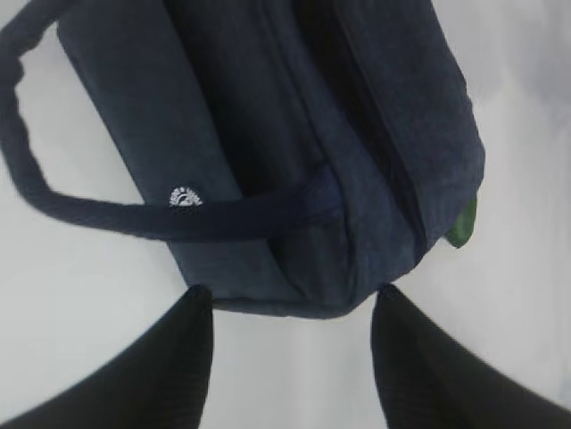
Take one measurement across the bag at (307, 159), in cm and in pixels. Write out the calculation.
Real size ≈ 21.7 cm
Opposite edges: (5, 159), (484, 159)
Size in pixels = 484 - 5 = 479 px
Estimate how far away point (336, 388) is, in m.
0.379
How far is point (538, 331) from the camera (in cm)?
53.5
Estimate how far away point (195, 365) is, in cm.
9.9
